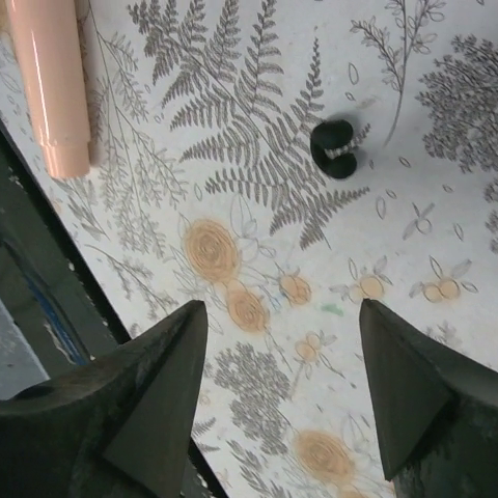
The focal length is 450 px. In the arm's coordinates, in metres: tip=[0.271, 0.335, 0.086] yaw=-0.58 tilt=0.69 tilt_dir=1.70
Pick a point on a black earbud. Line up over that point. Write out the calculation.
Black earbud: at (331, 135)
Spot straight below the gripper: (364, 237)
Error right in the picture ≈ -0.013 m
Error up in the picture ≈ 0.049 m
Picture right, in the arm's axes = (cos(yaw), sin(yaw)) = (cos(-0.58), sin(-0.58)) = (0.836, -0.548)
Picture up, in the arm's axes = (-sin(yaw), cos(yaw)) = (0.548, 0.836)
Move = error right × picture right + error up × picture up = -0.013 × (0.836, -0.548) + 0.049 × (0.548, 0.836) = (0.016, 0.048) m
New position = tip + move = (0.271, 0.335) + (0.016, 0.048) = (0.287, 0.383) m
Length of the move = √(0.016² + 0.048²) = 0.051 m
Already lined up (within 0.02 m)? 0.051 ≥ 0.02, so no
